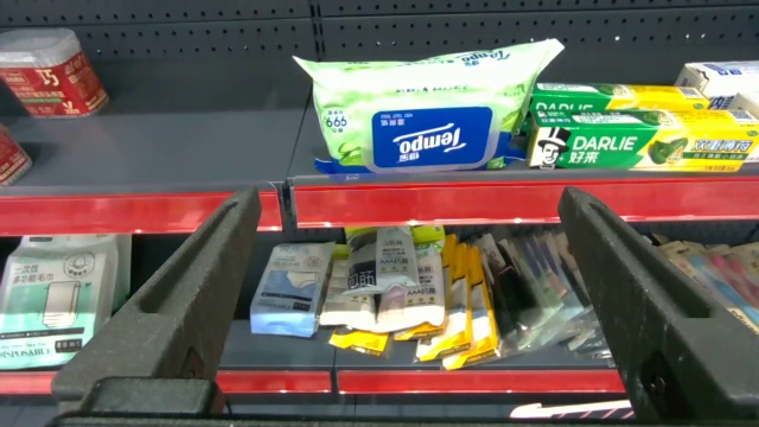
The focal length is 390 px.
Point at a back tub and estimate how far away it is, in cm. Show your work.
Location: (48, 71)
Edges: (54, 29), (54, 116)
Size in pixels = 116 - 29 = 87 px
Actual size ≈ 10.0 cm
Depth = focal length * actual size / size in pixels = 390 * 10.0 / 87 = 44.8 cm
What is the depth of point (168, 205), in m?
0.365
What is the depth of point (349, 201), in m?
0.349
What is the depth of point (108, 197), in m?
0.366
